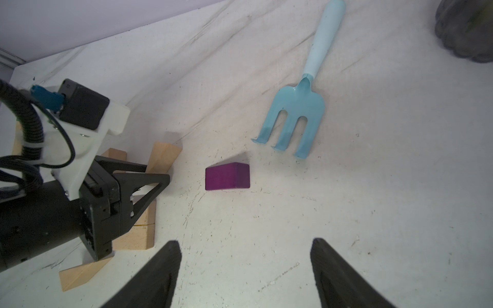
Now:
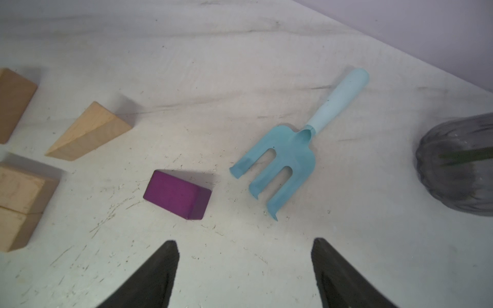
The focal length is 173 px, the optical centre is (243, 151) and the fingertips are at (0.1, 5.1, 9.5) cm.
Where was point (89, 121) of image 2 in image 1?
[156, 154]
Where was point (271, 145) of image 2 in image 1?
[280, 108]
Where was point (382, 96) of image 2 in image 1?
[371, 7]
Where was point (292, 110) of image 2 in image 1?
[288, 72]
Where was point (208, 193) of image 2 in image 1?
[247, 167]
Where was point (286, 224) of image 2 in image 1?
[320, 162]
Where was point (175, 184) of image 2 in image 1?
[220, 170]
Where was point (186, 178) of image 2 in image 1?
[227, 163]
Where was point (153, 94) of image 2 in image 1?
[185, 120]
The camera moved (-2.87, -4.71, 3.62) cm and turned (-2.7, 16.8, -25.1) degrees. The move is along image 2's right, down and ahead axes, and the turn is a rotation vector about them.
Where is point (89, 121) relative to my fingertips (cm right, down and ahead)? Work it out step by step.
Match in image 1: (156, 154)
Lens distortion: small, but non-square pixels can throw off triangulation
Depth by eye ≈ 16.3 cm
Right of the camera ≈ -14.5 cm
Down from the camera ≈ -2.6 cm
From the fingertips = (right, down, depth) − fingertips = (-14.5, -2.6, 16.3) − (0.1, 5.1, 9.5) = (-14.6, -7.7, 6.8) cm
If I closed now, would that point be between the fingertips? no
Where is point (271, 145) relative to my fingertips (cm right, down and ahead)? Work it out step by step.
Match in image 1: (280, 108)
Lens distortion: small
Corrected for the turn = (280, 108) rotated by (2.7, -16.8, 25.1) degrees = (247, 110)
Shift in y = 110 − 145 = -35 px
Pixels from centre = 110 − 151 = -41 px
Depth = (focal length × move down − pixels from centre × move ahead) ÷ shift = (173 × (-4.71) − (-41) × 3.62) ÷ (-35) = (-814.83 − (-148.42)) ÷ (-35) = -666.41 ÷ (-35) = 19.0 cm
Right of the camera = (x − centre x) × depth ÷ focal length = (271 − 243) × 19.0 ÷ 173 = 3.1 cm
Down from the camera = (y − centre y) × depth ÷ focal length = (145 − 151) × 19.0 ÷ 173 = -0.7 cm
From the fingertips = (right, down, depth) − fingertips = (3.1, -0.7, 19.0) − (0.1, 5.1, 9.5) = (3.0, -5.8, 9.5) cm
If I closed now, would that point be between the fingertips? no
